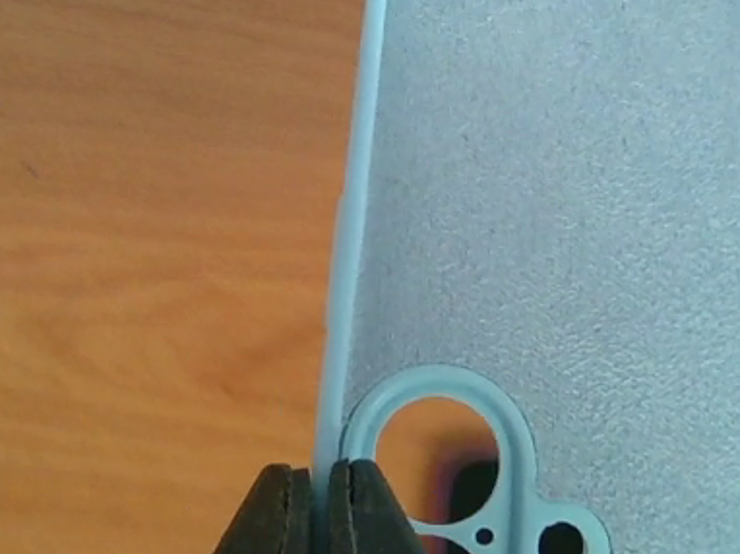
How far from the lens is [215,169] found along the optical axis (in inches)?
9.05

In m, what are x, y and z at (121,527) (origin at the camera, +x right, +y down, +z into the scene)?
(-0.066, 0.066, 0.198)

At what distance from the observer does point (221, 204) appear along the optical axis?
22.8 cm

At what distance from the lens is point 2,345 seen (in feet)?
0.649

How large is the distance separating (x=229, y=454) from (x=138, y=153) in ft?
0.303

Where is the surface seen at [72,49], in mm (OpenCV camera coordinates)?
(-92, -70, 223)

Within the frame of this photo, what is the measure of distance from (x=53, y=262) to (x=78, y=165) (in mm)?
30

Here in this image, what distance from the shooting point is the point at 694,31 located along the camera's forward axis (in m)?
0.123

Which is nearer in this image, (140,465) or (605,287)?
(605,287)

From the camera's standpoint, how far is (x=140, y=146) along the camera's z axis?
0.224 metres

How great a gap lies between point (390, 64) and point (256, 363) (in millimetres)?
131

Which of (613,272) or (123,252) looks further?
(123,252)

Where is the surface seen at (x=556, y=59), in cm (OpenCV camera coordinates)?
(2.8, -3.3, 11.5)

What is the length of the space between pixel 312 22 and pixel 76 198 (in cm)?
10.0

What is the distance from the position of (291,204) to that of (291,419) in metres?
0.065

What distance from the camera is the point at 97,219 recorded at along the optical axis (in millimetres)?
214

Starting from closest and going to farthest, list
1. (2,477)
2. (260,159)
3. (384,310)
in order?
(384,310) < (2,477) < (260,159)

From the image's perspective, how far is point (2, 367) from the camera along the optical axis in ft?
0.646

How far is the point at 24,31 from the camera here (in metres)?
0.219

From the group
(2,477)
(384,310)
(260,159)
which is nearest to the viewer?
(384,310)

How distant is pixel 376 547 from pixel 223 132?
0.601ft

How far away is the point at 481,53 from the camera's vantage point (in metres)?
0.111
